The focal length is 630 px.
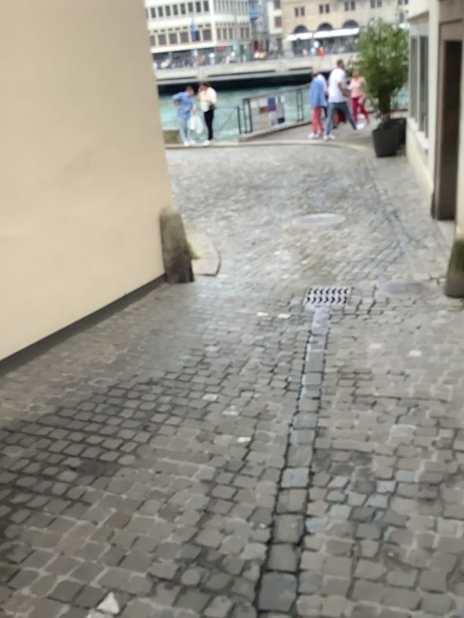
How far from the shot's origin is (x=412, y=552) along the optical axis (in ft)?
7.28

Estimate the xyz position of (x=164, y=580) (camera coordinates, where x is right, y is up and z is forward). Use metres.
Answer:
(-0.24, -0.96, 2.22)

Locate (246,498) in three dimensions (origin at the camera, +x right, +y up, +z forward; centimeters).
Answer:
(6, -81, 267)

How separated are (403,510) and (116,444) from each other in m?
1.45

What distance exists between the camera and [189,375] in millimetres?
3946

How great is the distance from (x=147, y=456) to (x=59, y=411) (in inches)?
30.1

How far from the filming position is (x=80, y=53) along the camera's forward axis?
4746mm

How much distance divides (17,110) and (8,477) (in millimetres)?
2381

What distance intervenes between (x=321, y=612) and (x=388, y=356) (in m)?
2.16

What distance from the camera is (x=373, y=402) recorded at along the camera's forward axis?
3.41 metres

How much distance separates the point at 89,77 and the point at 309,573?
159 inches

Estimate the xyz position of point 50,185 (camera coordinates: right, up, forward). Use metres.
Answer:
(-1.25, 0.85, 4.43)

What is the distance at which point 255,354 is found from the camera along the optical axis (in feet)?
13.8

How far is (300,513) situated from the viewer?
254cm

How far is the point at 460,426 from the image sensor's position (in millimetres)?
3050

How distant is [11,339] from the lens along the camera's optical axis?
4.18 meters

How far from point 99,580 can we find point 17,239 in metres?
2.55

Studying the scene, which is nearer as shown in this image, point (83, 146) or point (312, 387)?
point (312, 387)

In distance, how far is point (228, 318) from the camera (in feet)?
16.1
